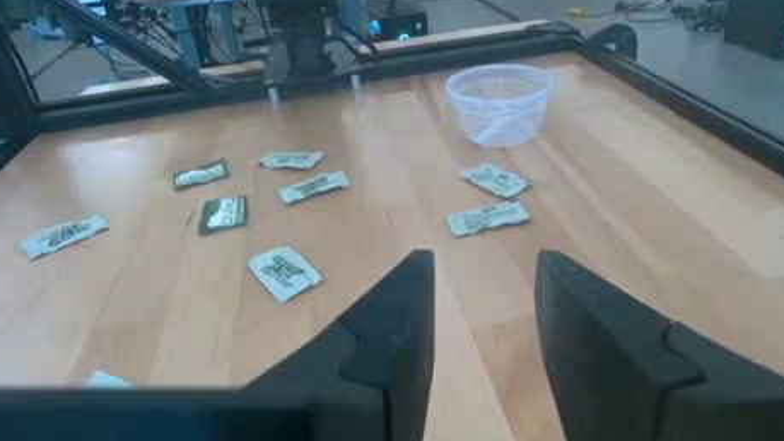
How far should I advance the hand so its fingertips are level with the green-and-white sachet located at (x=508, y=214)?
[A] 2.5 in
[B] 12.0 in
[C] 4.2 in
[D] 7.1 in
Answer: B
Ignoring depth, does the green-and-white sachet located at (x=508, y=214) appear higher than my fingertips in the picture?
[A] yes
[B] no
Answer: A
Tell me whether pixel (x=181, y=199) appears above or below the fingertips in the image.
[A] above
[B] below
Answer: A
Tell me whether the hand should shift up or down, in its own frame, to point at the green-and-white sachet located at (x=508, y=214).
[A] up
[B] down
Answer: B
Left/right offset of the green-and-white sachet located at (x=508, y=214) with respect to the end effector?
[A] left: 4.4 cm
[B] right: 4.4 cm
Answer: B
